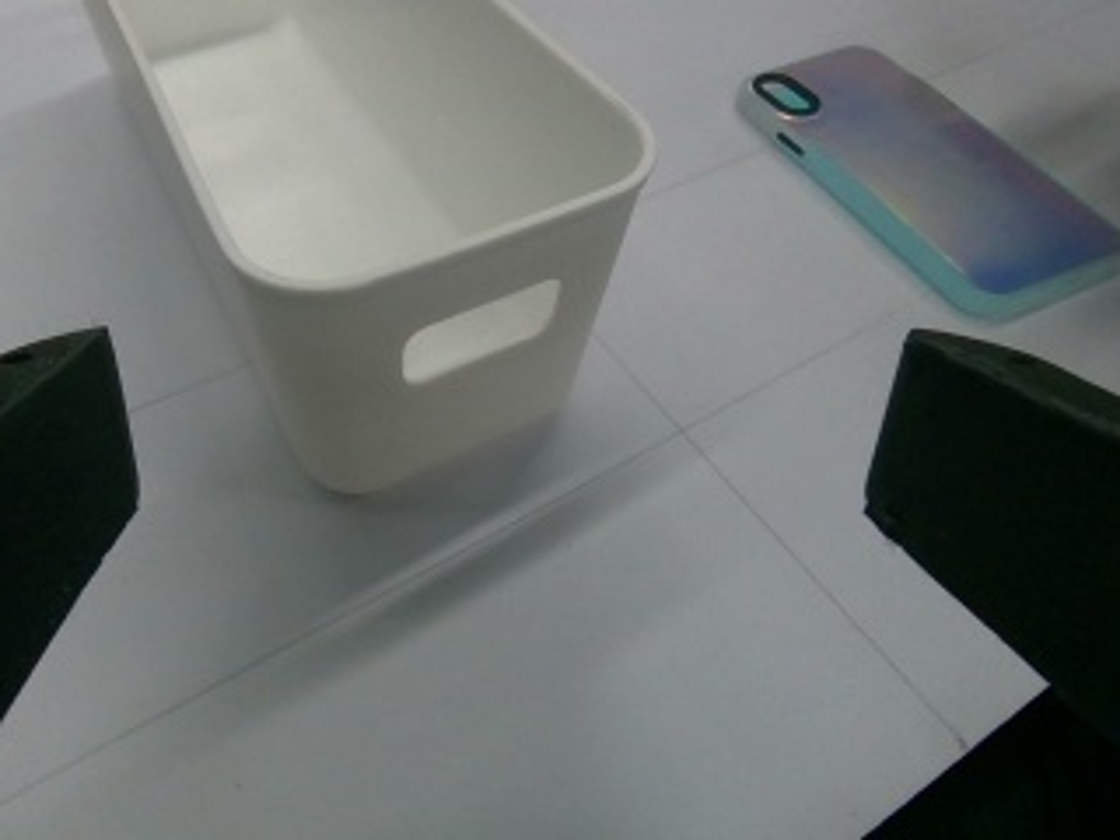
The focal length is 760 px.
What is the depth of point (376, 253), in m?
0.278
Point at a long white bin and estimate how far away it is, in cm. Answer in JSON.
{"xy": [376, 376], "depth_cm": 16.8}
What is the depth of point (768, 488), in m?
0.226
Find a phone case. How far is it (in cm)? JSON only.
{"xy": [936, 173], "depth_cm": 29.3}
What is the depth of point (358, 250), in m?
0.280
